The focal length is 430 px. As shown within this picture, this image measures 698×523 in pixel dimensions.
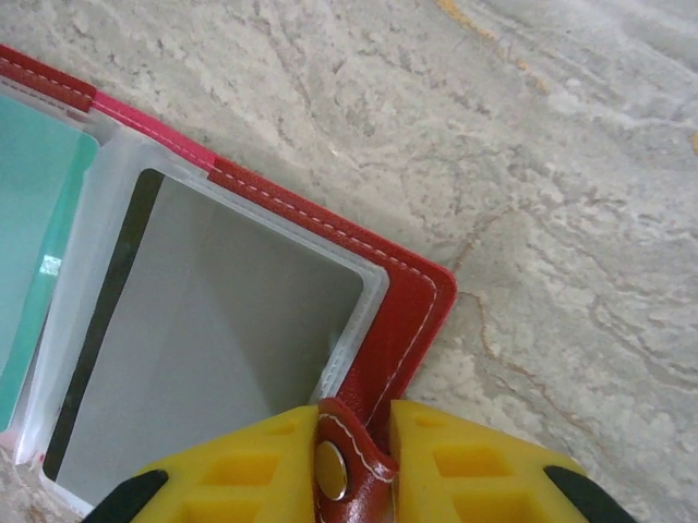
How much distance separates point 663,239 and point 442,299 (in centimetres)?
4.4

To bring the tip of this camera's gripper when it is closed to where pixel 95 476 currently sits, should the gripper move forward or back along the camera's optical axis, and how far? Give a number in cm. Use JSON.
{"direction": "forward", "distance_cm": 1.8}

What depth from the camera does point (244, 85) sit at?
3.85 inches

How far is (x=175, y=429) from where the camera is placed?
0.336 feet

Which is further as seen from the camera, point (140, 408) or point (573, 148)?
point (140, 408)

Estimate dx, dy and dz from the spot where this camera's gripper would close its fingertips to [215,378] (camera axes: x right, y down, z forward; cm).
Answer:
(-3.2, -0.8, 0.5)

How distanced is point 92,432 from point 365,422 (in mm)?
72

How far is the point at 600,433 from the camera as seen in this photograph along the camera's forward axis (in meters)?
0.089

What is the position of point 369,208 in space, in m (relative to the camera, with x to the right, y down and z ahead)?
(0.004, -0.012, 0.095)

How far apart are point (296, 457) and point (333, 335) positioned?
29mm

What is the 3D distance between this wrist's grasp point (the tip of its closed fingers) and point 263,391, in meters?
0.022

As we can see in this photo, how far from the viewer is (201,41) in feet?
0.325

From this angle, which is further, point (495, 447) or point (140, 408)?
point (140, 408)

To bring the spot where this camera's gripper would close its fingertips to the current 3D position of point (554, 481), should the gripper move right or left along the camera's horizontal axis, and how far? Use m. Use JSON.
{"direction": "right", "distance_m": 0.028}

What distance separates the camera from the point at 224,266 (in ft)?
0.313

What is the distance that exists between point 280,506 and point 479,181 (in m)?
0.069

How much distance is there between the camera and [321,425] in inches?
3.35

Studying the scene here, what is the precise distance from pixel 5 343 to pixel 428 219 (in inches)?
4.36

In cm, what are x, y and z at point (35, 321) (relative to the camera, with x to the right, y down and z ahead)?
(-7.9, 1.5, 10.6)

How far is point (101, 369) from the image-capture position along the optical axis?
0.105 metres

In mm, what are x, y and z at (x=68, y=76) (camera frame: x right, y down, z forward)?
(-72, -47, 107)

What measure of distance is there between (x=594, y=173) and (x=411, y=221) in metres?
0.037

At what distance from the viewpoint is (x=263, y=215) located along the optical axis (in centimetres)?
9.3

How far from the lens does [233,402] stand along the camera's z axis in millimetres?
98
